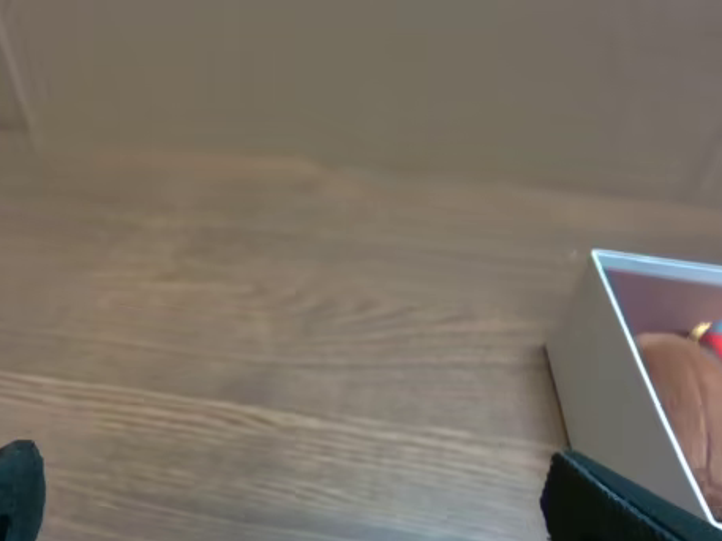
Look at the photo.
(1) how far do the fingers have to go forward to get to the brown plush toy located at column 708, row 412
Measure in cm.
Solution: 13.1 centimetres
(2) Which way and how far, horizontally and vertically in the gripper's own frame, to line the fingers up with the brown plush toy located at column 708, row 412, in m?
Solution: 0.206 metres to the right, then 0.096 metres down
